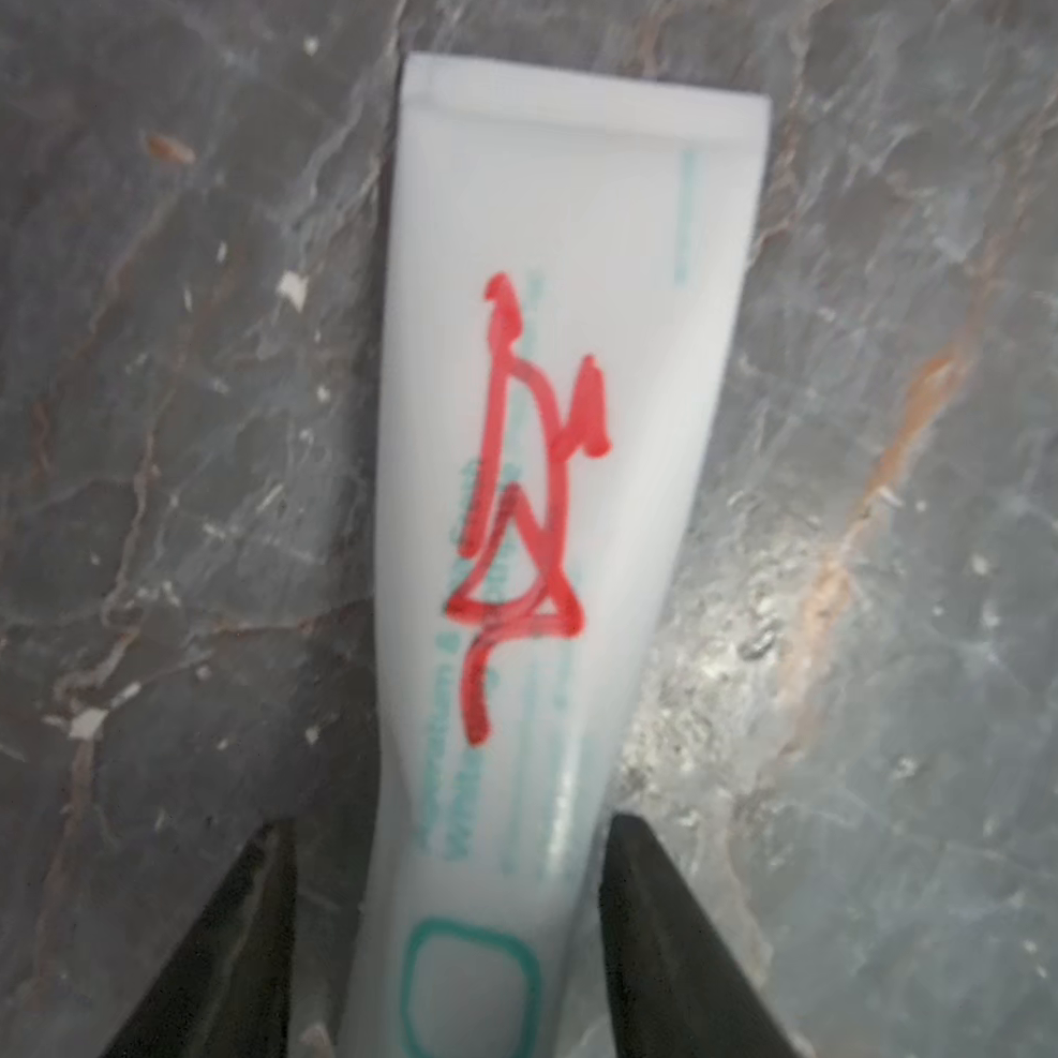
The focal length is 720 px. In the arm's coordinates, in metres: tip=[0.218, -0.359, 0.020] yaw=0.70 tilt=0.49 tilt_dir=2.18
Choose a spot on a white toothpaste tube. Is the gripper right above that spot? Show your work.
White toothpaste tube: pixel (564, 213)
Spot straight below the gripper: (440, 879)
Offset right in the image ≈ 0.015 m
Offset up in the image ≈ 0.080 m
Image right, in the arm's axes = (cos(yaw), sin(yaw)) = (cos(0.70), sin(0.70)) = (0.765, 0.644)
Image up, in the arm's axes = (-sin(yaw), cos(yaw)) = (-0.644, 0.765)
Move = offset right × image right + offset up × image up = 0.015 × (0.765, 0.644) + 0.080 × (-0.644, 0.765) = (-0.040, 0.071) m
Target = tip + move = (0.218, -0.359) + (-0.040, 0.071) = (0.178, -0.288) m
Distance to move = √((-0.040)² + 0.071²) = 0.081 m
Lined up (within 0.02 m)? 0.081 ≥ 0.02, so no
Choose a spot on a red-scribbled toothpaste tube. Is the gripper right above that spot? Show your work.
Red-scribbled toothpaste tube: pixel (564, 344)
Spot straight below the gripper: (440, 879)
Offset right in the image ≈ 0.015 m
Offset up in the image ≈ 0.064 m
Image right, in the arm's axes = (cos(yaw), sin(yaw)) = (cos(0.70), sin(0.70)) = (0.765, 0.644)
Image up, in the arm's axes = (-sin(yaw), cos(yaw)) = (-0.644, 0.765)
Move = offset right × image right + offset up × image up = 0.015 × (0.765, 0.644) + 0.064 × (-0.644, 0.765) = (-0.030, 0.059) m
Target = tip + move = (0.218, -0.359) + (-0.030, 0.059) = (0.188, -0.300) m
Distance to move = √((-0.030)² + 0.059²) = 0.066 m
Lined up (within 0.02 m)? 0.066 ≥ 0.02, so no
